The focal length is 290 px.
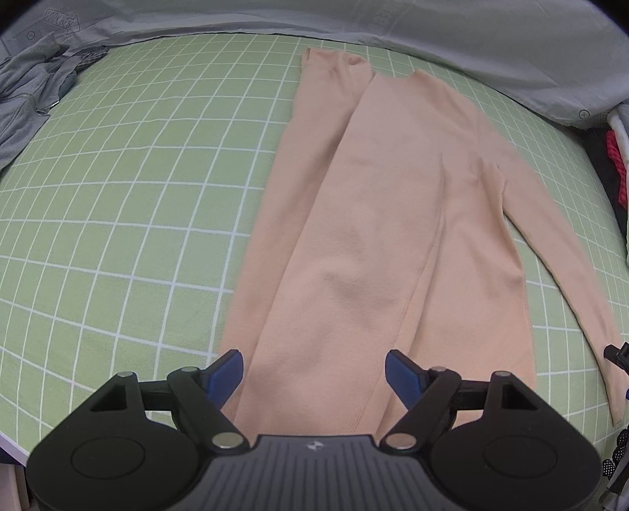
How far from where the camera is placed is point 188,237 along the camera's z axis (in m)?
0.223

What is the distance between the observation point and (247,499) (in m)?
0.042

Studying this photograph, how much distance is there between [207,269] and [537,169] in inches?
18.39

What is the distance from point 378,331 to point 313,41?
19.03 inches

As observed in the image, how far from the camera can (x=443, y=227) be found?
24.5 cm

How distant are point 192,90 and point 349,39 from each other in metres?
0.296

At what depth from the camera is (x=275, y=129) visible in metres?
0.274

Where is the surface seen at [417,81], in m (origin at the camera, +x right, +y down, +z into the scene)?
(0.151, -0.297, 0.330)

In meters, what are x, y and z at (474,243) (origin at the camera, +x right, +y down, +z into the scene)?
(0.156, -0.041, 0.251)

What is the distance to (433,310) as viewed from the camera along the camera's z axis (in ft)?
0.717

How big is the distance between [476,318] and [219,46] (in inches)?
20.75

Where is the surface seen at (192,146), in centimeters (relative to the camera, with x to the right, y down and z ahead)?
(-12.3, -14.2, 25.7)

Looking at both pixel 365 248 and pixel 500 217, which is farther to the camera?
pixel 500 217

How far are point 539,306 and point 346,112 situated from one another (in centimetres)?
28.6

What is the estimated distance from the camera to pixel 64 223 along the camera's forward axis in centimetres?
21.3

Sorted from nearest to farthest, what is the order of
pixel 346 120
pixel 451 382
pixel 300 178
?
pixel 451 382, pixel 300 178, pixel 346 120

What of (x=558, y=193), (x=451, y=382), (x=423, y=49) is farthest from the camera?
(x=423, y=49)

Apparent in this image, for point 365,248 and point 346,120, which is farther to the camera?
point 346,120

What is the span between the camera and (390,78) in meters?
0.342

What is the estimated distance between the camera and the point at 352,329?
7.72 inches

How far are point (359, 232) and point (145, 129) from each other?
27.2 centimetres

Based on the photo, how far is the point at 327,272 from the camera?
0.671 feet

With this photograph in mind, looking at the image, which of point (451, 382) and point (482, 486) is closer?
point (482, 486)
